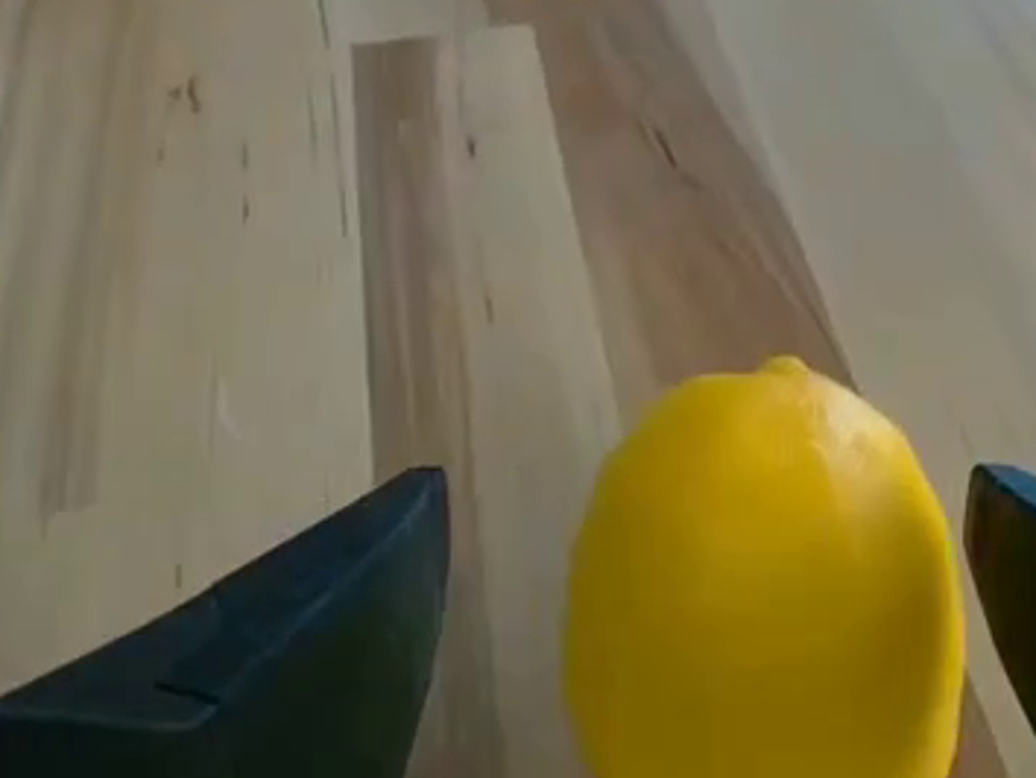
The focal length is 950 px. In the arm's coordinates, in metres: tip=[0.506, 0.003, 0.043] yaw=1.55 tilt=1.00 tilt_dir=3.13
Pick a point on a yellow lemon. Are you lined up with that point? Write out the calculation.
Yellow lemon: at (765, 589)
Spot straight below the gripper: (726, 507)
Offset right in the image ≈ 0.003 m
Offset up in the image ≈ -0.009 m
Image right, in the arm's axes = (cos(yaw), sin(yaw)) = (cos(1.55), sin(1.55)) = (0.021, 1.000)
Image up, in the arm's axes = (-sin(yaw), cos(yaw)) = (-1.000, 0.021)
Move = offset right × image right + offset up × image up = 0.003 × (0.021, 1.000) + (-0.009) × (-1.000, 0.021) = (0.009, 0.003) m
Target = tip + move = (0.506, 0.003) + (0.009, 0.003) = (0.515, 0.006) m
Length of the move = √(0.009² + 0.003²) = 0.009 m
Lined up (within 0.02 m)? 0.009 < 0.02, so yes
